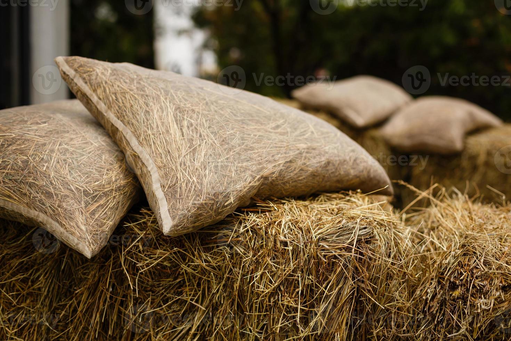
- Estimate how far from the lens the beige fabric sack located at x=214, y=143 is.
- Maybe 33.8 in.
